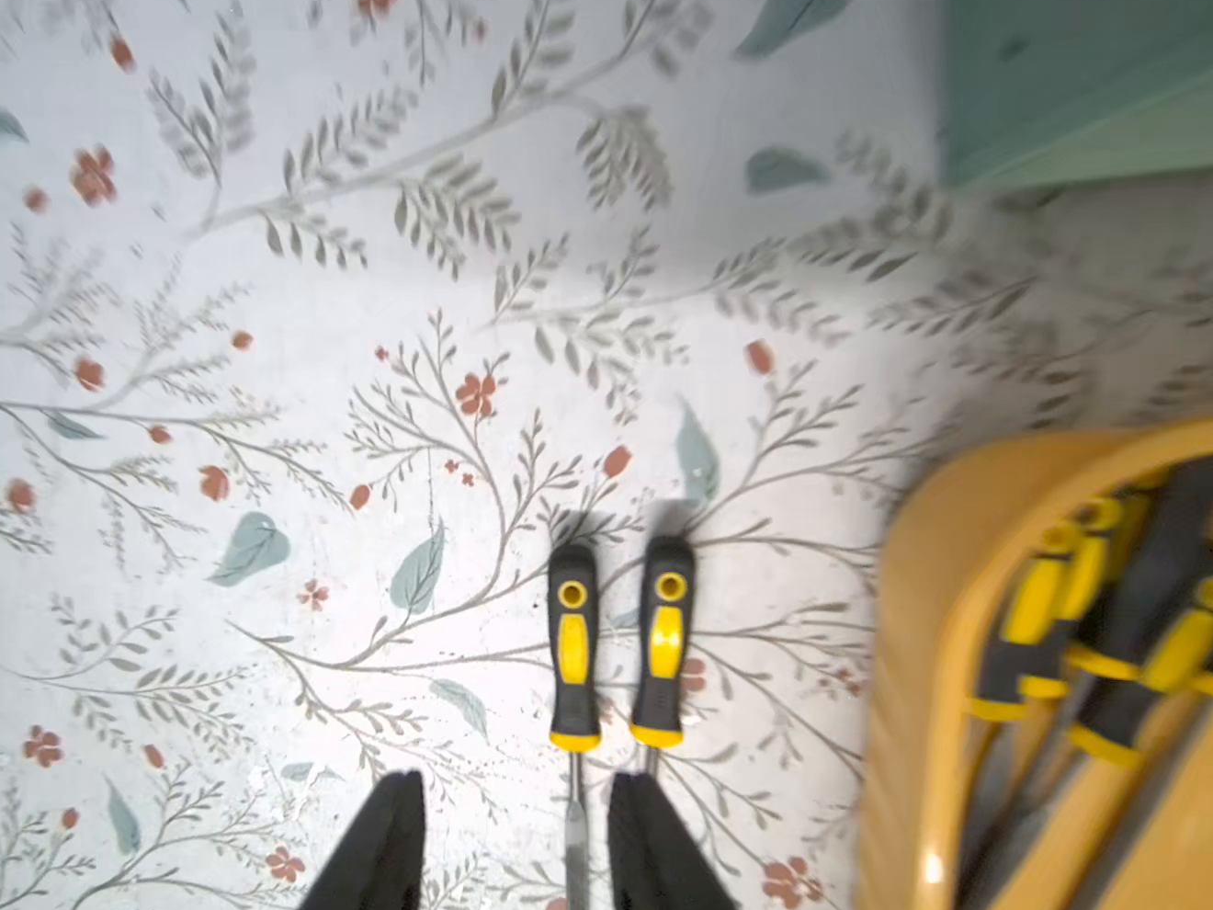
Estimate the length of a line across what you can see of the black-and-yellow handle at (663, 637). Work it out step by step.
True span ≈ 6.4 cm
Edges: (655, 747), (672, 537)
Span in pixels = √((672 - 655)² + (747 - 537)²) = 211 px
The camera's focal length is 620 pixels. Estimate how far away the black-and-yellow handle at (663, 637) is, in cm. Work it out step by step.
Depth = focal length · true span / span in pixels = 620 · 6.4 / 211 = 18.8 cm
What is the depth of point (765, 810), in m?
0.205
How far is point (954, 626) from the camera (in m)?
0.125
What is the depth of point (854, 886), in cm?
20.4
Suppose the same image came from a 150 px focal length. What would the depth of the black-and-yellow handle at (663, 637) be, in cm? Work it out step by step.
Depth = focal length · true span / span in pixels = 150 · 6.4 / 211 = 4.5 cm
